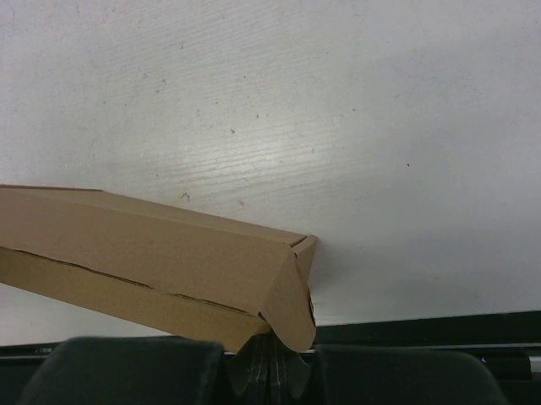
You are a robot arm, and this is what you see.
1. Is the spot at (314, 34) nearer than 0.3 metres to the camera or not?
yes
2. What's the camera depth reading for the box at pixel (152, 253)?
0.176 metres
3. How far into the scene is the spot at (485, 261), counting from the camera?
0.202 metres
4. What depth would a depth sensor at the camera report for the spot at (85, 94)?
0.265 metres
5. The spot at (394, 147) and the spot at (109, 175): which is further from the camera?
the spot at (109, 175)
